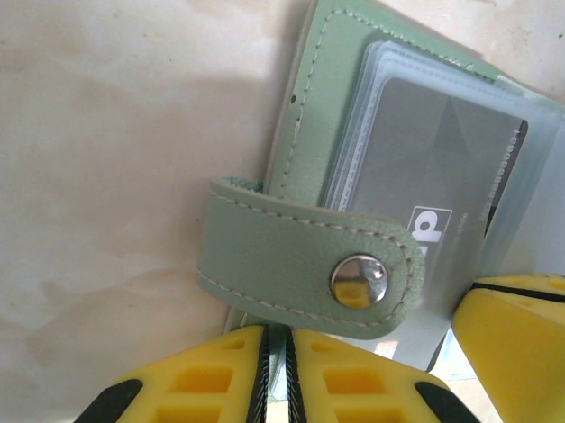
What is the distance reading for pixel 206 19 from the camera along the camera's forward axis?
0.068m

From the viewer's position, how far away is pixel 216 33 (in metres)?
0.069

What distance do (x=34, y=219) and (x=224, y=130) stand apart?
0.041m

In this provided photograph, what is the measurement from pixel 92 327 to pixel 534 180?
13.3 cm

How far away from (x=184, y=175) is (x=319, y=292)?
37 mm

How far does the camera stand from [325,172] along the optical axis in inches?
3.22

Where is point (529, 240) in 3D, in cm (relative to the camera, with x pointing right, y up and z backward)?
(8.5, -1.0, -12.2)

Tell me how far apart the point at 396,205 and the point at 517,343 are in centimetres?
4.8

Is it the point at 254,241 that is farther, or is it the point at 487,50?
the point at 487,50

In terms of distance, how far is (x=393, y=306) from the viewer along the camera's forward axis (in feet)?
0.201

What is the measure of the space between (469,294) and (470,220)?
2.5 cm

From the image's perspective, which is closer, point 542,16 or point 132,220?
point 132,220

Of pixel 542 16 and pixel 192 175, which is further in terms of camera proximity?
pixel 542 16

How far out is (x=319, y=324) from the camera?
6.2 centimetres

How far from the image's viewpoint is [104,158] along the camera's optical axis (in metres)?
0.068

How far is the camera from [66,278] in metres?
0.071

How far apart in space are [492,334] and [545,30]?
0.091m

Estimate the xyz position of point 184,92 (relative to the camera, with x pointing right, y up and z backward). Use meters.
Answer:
(-0.020, 0.024, -0.070)

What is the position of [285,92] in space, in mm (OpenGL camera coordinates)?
(1, 26, -79)

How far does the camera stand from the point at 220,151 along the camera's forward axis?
7.7 centimetres

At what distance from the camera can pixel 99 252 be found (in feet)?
0.237
